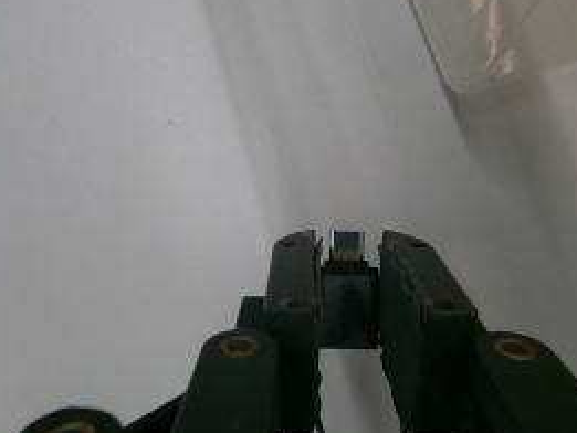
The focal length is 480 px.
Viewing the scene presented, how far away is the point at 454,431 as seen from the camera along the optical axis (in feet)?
0.240

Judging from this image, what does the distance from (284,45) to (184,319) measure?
91 mm

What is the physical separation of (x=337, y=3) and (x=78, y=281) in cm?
11.9

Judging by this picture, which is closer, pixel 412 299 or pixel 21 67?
pixel 412 299

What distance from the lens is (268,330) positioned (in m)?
0.074

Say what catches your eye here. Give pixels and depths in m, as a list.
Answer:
- drawer [540,25]: 0.139 m

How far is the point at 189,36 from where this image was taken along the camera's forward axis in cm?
15.7

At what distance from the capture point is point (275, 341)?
0.071 metres

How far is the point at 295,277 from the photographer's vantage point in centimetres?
8.6

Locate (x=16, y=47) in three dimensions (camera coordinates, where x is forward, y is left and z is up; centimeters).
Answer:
(15.7, 8.7, 5.4)

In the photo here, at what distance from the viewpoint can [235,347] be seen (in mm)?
71

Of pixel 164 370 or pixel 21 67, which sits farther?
pixel 21 67

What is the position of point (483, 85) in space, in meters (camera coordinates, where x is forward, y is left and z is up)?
(0.150, -0.061, 0.041)

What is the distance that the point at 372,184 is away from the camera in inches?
5.70

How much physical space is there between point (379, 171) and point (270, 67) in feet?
0.156

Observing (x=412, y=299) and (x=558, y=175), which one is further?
(x=558, y=175)

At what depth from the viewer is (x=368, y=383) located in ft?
0.436

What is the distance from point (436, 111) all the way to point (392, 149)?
19mm
